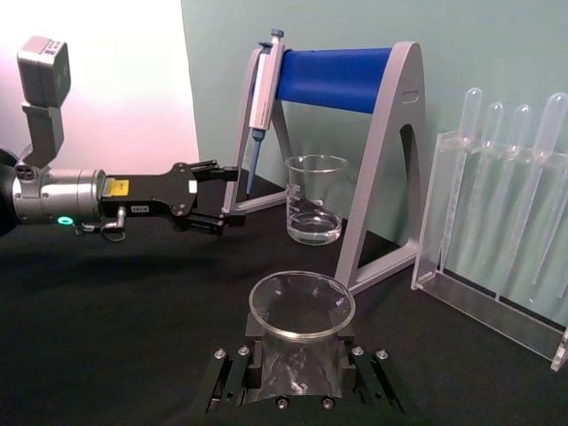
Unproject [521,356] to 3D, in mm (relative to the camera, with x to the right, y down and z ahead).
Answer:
(225, 135, 325)

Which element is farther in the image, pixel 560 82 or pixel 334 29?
pixel 334 29

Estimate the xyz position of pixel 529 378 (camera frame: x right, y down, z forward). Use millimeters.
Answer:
(216, 145, 303)

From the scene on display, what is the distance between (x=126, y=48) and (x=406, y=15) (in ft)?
2.419

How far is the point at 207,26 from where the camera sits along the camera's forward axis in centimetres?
83.7

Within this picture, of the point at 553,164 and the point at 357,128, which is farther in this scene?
the point at 357,128

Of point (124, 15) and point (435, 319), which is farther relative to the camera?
point (124, 15)

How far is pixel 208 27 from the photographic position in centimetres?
84.0

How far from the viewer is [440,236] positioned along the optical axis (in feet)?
1.341

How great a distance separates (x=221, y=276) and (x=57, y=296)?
194mm

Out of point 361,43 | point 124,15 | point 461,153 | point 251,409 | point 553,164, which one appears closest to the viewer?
point 251,409

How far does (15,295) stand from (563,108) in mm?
588

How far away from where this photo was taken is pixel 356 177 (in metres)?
0.572

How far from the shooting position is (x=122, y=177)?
37.7cm

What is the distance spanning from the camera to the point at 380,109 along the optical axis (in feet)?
1.175

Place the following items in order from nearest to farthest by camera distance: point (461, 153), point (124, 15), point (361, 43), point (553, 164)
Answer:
point (553, 164), point (461, 153), point (361, 43), point (124, 15)

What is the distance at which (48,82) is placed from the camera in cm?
26.2

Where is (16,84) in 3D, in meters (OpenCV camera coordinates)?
(-0.612, -0.297, 0.798)

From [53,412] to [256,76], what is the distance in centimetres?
45.1

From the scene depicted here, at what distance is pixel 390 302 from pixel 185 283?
24.8 centimetres

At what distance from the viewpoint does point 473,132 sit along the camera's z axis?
1.113 feet

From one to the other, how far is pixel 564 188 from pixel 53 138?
1.519ft

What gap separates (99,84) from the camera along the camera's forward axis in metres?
0.881
